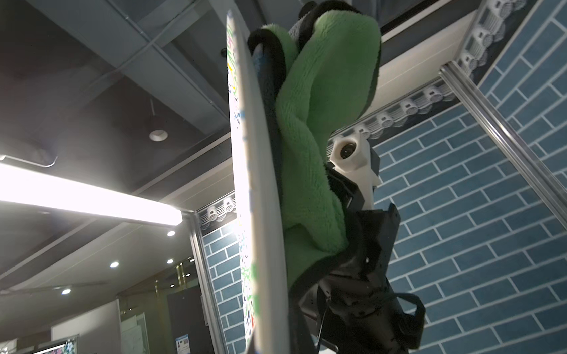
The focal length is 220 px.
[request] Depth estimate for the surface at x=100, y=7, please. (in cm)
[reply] It's roughly 120.9 cm from the lens.
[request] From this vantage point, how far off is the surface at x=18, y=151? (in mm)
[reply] Somewhere near 330 mm.
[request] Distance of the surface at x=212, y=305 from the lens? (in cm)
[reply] Roughly 74.2 cm from the viewpoint.
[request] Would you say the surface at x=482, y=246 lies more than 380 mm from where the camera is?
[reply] Yes
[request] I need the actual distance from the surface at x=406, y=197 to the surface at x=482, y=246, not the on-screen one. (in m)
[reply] I get 0.203 m.
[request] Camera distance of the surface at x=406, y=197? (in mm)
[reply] Looks like 658 mm.
